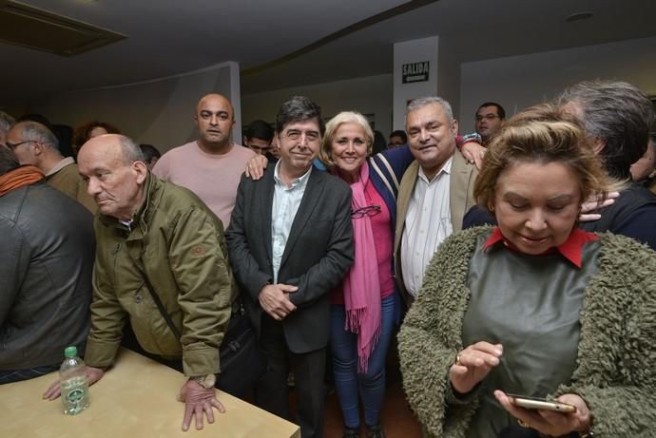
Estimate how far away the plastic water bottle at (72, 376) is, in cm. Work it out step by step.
Opposite edges: (71, 346), (76, 414)
Real span ≈ 22.3 cm
Span in pixels = √((76 − 71)² + (414 − 346)²) = 68 px
Focal length ≈ 360 px
Depth = focal length × real span / span in pixels = 360 × 22.3 / 68 = 118.1 cm
